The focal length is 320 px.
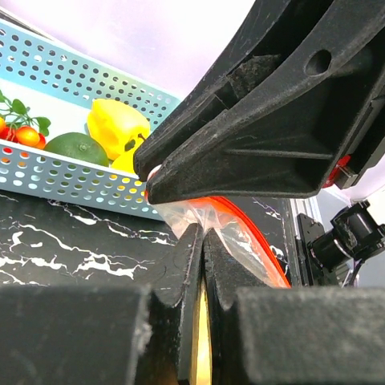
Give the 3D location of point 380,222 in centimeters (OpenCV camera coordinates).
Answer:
(29.3, 4.7, 47.3)

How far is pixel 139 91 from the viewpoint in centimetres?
50.1

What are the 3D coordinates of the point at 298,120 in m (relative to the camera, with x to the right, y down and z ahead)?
(0.044, -0.030, 0.128)

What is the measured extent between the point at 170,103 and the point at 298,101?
0.429m

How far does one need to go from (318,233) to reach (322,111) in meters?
0.554

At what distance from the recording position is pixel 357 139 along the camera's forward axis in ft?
0.434

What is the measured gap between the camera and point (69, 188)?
1.170 feet

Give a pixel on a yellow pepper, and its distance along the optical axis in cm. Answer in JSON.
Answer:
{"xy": [116, 128], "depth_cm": 42.6}

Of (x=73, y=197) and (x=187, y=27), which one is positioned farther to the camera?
(x=187, y=27)

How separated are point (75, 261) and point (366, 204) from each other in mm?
435

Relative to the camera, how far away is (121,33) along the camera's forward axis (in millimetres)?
621

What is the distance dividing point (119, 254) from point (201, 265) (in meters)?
0.288

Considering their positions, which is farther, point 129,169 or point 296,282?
point 296,282

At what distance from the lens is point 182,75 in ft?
2.176

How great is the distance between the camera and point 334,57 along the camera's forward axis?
10.0 centimetres

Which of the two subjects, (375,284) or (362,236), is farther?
(375,284)

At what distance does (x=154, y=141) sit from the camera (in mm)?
133

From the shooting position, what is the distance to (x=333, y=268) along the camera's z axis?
0.559 meters
